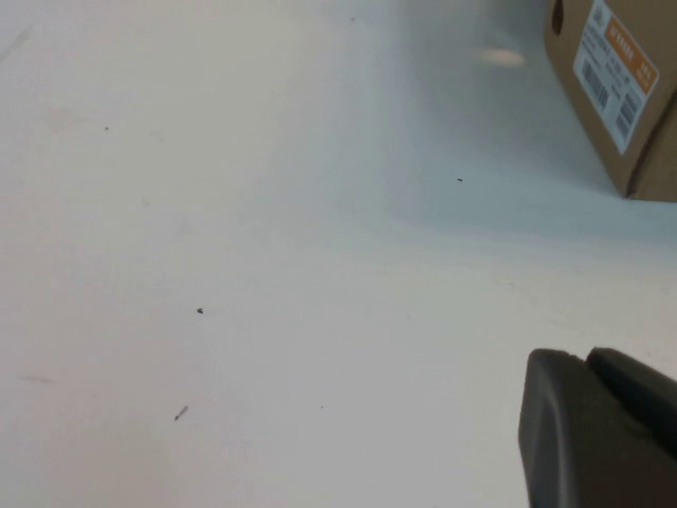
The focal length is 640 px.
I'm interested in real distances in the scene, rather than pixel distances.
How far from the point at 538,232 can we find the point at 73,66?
31.2 centimetres

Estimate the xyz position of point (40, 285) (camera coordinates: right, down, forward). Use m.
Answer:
(-0.129, 0.007, 0.285)

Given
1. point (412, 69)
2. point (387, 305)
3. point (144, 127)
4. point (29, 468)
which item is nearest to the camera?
point (29, 468)

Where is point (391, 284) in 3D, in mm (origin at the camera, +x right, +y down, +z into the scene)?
(27, 7, 299)

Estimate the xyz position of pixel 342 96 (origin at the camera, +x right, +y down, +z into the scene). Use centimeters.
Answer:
(0.5, -11.2, 41.8)

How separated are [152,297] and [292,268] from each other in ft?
0.21

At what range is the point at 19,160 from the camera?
34.7cm

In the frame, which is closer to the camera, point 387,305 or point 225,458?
point 225,458

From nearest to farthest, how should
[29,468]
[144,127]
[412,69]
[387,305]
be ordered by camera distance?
[29,468], [387,305], [144,127], [412,69]

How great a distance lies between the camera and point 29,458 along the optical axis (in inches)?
8.92

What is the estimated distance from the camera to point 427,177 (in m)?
0.36

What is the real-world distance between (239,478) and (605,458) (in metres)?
0.17

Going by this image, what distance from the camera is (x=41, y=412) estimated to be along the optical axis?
0.788ft

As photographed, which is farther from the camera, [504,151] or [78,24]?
[78,24]

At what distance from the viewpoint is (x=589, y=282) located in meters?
0.31

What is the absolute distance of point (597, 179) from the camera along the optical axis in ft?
1.21

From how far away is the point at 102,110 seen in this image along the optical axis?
0.39m

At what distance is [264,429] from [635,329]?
0.17 metres

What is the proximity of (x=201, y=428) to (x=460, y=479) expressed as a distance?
9.6 cm

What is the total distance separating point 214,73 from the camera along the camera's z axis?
1.405ft

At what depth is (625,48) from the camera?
14.00 inches

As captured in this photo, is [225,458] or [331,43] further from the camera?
[331,43]

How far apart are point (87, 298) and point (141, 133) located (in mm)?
130
